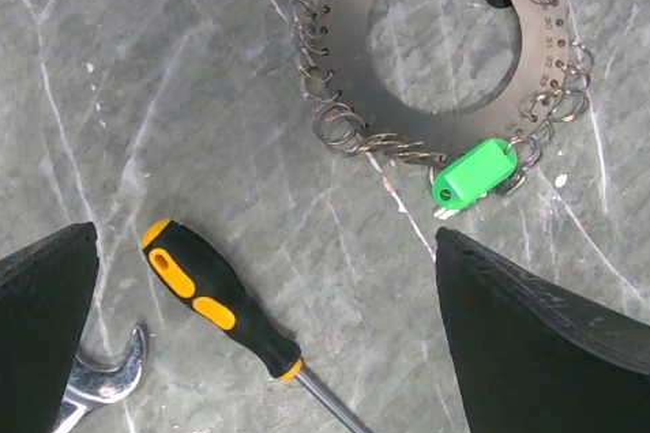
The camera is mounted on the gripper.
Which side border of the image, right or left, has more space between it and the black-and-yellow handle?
right

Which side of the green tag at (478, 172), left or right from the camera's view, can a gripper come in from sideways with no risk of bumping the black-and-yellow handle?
right

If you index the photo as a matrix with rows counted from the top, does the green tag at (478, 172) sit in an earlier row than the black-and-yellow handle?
yes

